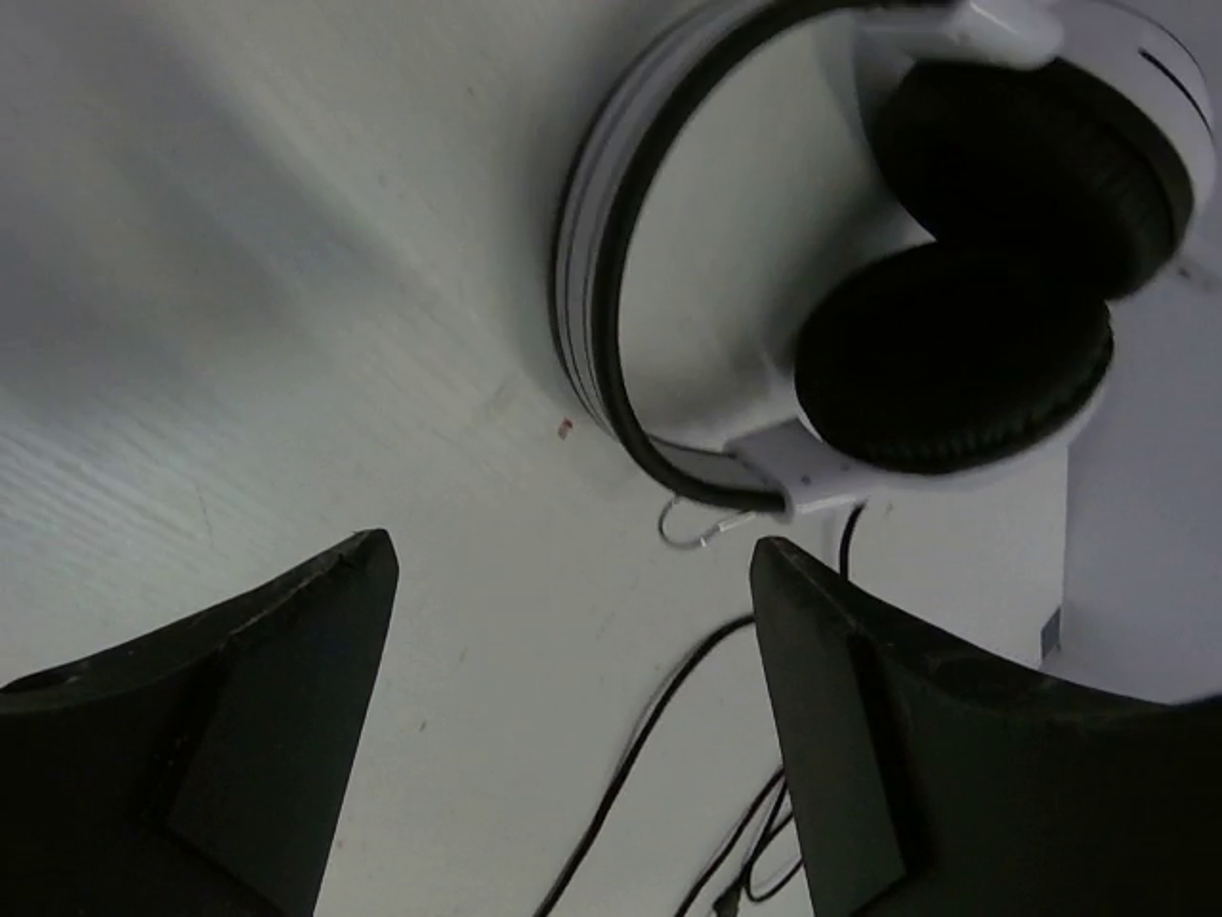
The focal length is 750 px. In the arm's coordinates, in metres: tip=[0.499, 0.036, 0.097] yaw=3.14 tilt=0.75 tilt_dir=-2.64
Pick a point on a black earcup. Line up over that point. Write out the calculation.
Black earcup: pixel (951, 354)
Where the gripper would land: (399, 412)
Offset right in the image ≈ 0.157 m
Offset up in the image ≈ -0.002 m
Image right, in the arm's axes = (cos(yaw), sin(yaw)) = (cos(3.14), sin(3.14)) = (-1.000, 0.002)
Image up, in the arm's axes = (-sin(yaw), cos(yaw)) = (-0.002, -1.000)
Move = offset right · image right + offset up · image up = 0.157 · (-1.000, 0.002) + (-0.002) · (-0.002, -1.000) = (-0.157, 0.002) m
Goal = tip + move = (0.499, 0.036) + (-0.157, 0.002) = (0.342, 0.038) m
Distance to move = √((-0.157)² + 0.002²) = 0.157 m
Lined up already (within 0.02 m)? 0.157 ≥ 0.02, so no
